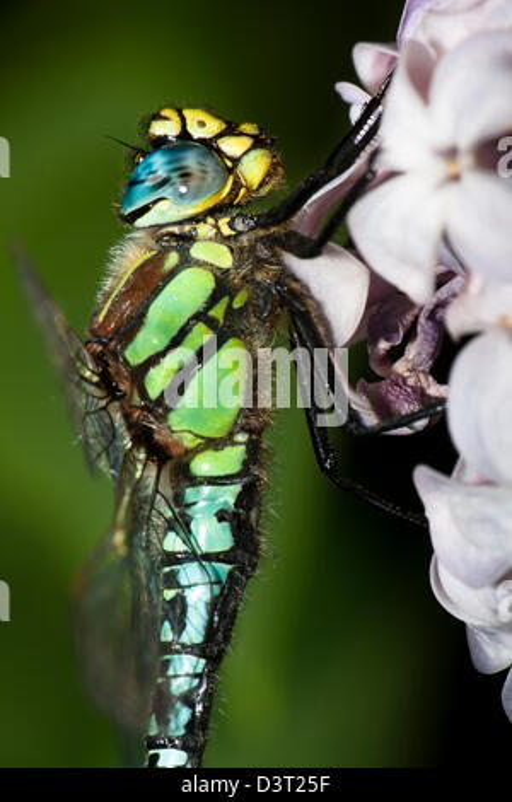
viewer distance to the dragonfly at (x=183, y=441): 9.9 cm.
